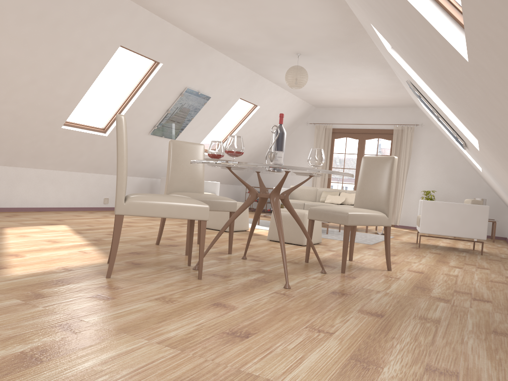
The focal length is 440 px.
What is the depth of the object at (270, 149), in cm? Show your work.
Edge pixels: (274, 125), (266, 163)
Real size ≈ 29.4 cm
Apparent size = √((274 − 266)² + (163 − 125)²) = 39 px
Distance = focal length × real size ÷ apparent size = 440 × 29.4 ÷ 39 = 331.7 cm
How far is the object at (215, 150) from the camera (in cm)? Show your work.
Edge pixels: (215, 140), (215, 158)
Real size ≈ 14.5 cm
Apparent size = 158 − 140 = 18 px
Distance = focal length × real size ÷ apparent size = 440 × 14.5 ÷ 18 = 354.4 cm
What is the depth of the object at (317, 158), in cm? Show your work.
Edge pixels: (316, 148), (316, 168)
Real size ≈ 15.4 cm
Apparent size = 168 − 148 = 20 px
Distance = focal length × real size ÷ apparent size = 440 × 15.4 ÷ 20 = 338.8 cm
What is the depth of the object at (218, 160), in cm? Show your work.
Edge pixels: (203, 160), (238, 161)
Real size ≈ 24.5 cm
Apparent size = √((238 − 203)² + (161 − 160)²) = 35 px
Distance = focal length × real size ÷ apparent size = 440 × 24.5 ÷ 35 = 308.0 cm
